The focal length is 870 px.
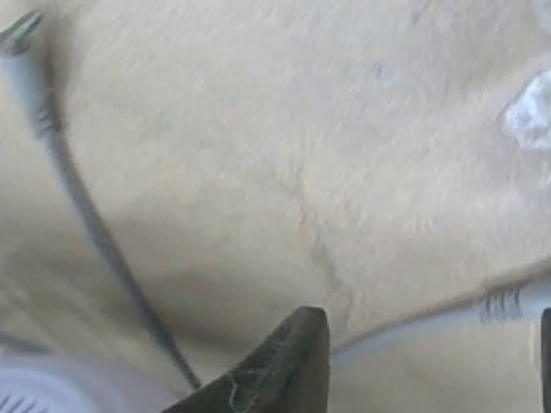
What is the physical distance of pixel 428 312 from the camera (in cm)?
19.7

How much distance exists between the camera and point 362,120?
17.2cm

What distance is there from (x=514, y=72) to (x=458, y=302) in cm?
6.2

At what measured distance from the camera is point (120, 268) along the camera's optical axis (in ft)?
0.832

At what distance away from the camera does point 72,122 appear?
223 mm

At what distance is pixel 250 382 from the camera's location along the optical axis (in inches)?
4.32

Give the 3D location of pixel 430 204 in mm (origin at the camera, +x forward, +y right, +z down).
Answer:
(175, 32, 0)

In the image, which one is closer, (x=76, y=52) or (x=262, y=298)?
(x=76, y=52)

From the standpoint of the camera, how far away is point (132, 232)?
23.9 centimetres

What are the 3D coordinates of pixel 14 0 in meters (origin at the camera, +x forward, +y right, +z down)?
(0.205, -0.055, -0.045)

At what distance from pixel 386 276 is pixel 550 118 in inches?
2.47

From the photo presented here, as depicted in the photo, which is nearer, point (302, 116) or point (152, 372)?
point (302, 116)

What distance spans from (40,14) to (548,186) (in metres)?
0.117

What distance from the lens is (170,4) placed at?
18.0 centimetres

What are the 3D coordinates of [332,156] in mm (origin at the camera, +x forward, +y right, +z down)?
(182, 12, -10)

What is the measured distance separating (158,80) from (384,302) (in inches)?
2.78

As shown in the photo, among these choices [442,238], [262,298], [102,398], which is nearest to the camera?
[442,238]

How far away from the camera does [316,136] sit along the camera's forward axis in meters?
0.181

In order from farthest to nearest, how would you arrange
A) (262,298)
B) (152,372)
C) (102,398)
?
1. (152,372)
2. (262,298)
3. (102,398)

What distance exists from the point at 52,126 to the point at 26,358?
57 mm

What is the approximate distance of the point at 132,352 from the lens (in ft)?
0.930

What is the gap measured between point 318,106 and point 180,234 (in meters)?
0.068

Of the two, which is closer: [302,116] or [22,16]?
[302,116]
